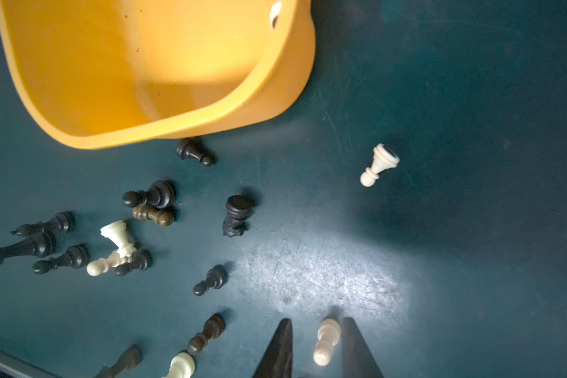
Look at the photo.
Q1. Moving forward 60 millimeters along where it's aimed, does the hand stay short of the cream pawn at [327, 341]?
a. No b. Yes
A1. a. No

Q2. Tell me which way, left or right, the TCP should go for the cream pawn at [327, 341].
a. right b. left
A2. a. right

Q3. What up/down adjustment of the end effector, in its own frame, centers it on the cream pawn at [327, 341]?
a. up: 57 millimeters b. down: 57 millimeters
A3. b. down: 57 millimeters

